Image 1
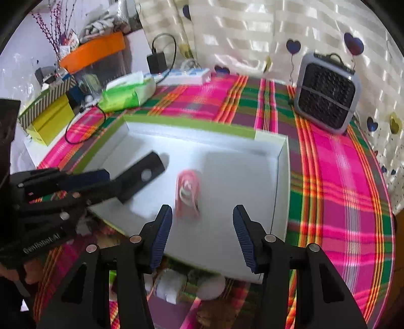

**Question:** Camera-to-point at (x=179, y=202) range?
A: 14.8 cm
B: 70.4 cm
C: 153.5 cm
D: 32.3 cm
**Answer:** A: 14.8 cm

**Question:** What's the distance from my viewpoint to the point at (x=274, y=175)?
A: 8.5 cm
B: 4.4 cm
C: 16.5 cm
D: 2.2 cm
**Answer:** C: 16.5 cm

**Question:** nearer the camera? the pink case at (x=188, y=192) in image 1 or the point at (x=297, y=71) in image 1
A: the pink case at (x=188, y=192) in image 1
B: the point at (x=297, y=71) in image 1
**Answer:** A: the pink case at (x=188, y=192) in image 1

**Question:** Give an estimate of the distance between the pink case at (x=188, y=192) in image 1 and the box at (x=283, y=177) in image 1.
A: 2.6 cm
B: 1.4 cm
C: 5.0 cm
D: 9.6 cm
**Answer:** D: 9.6 cm

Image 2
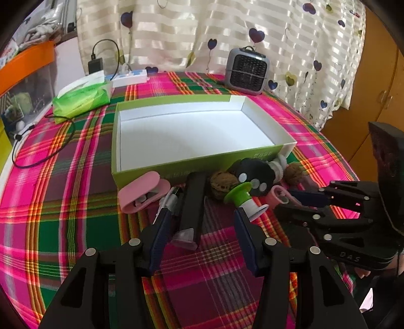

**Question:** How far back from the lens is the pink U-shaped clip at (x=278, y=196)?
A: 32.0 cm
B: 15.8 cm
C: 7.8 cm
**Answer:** B: 15.8 cm

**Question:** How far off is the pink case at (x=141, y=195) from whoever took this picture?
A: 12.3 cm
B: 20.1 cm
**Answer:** A: 12.3 cm

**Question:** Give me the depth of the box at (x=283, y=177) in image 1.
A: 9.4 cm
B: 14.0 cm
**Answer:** B: 14.0 cm

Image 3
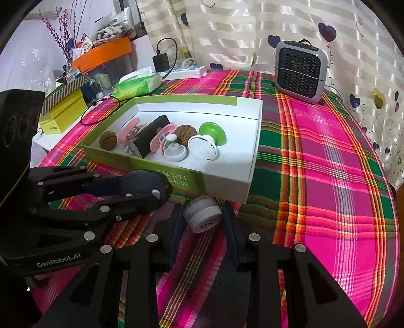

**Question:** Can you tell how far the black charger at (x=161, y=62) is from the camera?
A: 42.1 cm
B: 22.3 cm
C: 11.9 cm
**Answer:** A: 42.1 cm

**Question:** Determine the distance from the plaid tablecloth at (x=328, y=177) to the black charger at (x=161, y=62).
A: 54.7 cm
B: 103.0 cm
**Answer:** A: 54.7 cm

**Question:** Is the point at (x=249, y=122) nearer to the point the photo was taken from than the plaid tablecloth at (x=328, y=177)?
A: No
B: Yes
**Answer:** A: No

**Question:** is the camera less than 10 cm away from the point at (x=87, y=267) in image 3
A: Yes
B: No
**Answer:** A: Yes

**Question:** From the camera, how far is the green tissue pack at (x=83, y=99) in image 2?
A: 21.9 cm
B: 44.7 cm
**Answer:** A: 21.9 cm

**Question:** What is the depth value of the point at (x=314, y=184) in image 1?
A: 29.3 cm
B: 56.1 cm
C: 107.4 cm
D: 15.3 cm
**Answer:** D: 15.3 cm

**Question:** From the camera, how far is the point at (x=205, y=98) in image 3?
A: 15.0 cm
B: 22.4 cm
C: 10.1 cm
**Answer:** B: 22.4 cm

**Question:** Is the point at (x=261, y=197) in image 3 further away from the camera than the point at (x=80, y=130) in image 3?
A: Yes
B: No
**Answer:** B: No

